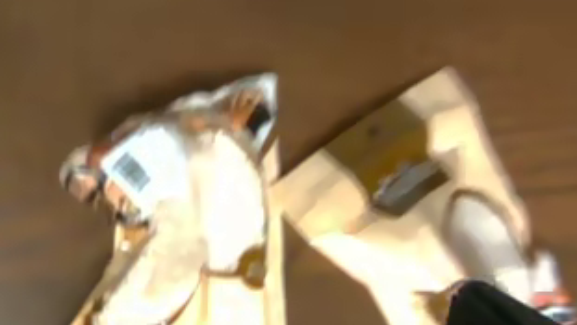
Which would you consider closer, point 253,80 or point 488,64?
point 253,80

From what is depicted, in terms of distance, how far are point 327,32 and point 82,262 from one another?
218 millimetres

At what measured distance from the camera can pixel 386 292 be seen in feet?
1.279

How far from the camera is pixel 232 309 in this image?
0.369 metres

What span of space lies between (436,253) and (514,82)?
0.153 meters

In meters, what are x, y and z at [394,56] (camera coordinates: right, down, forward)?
(0.069, -0.072, 0.424)

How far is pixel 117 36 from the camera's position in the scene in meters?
0.368

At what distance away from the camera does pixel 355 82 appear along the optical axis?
1.360ft

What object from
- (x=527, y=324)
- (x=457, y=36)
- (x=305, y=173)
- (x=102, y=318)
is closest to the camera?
(x=527, y=324)

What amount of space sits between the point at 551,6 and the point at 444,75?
100mm

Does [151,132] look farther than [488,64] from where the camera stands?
No

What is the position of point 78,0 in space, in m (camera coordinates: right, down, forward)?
(-0.133, -0.103, 0.361)

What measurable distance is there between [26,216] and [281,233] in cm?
15.6

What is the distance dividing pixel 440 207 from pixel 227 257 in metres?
0.132

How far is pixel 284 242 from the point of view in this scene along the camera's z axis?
1.287 feet

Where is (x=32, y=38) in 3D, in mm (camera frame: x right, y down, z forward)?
(-159, -78, 351)

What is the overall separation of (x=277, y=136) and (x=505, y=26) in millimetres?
183

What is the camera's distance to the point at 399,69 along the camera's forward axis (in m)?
0.425

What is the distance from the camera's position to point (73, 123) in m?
0.356

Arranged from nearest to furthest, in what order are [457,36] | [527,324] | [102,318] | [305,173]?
[527,324], [102,318], [305,173], [457,36]

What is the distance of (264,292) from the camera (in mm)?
376

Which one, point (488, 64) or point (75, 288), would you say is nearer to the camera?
point (75, 288)

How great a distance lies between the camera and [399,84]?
16.68 inches
